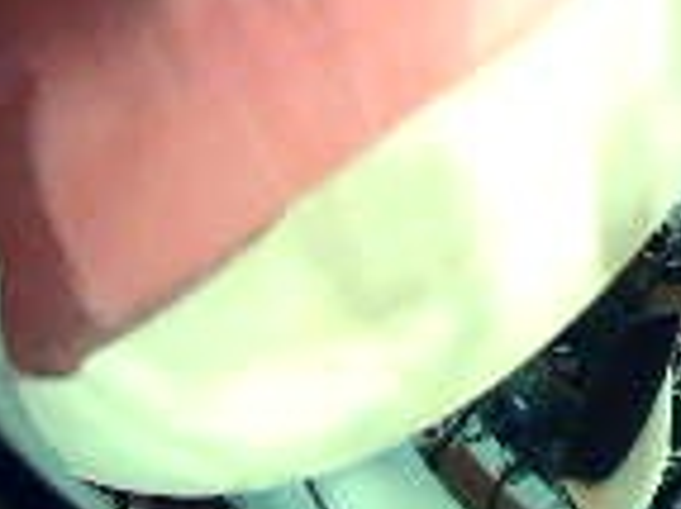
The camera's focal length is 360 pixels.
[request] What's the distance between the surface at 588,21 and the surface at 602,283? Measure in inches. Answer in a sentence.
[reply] It's about 8.3 inches.
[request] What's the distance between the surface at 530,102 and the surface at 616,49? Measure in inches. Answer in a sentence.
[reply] It's about 2.4 inches.
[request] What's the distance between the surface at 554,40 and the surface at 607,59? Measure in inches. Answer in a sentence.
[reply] It's about 1.6 inches.
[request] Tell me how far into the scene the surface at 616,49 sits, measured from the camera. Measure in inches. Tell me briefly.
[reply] 4.7 inches.
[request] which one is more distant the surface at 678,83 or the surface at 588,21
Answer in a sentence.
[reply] The surface at 678,83 is farther.
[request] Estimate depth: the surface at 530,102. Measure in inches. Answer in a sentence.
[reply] It's 4.8 inches away.
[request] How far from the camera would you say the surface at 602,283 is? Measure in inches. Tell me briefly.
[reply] Close to 9.9 inches.
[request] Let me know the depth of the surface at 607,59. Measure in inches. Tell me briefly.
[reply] Looks like 4.7 inches.
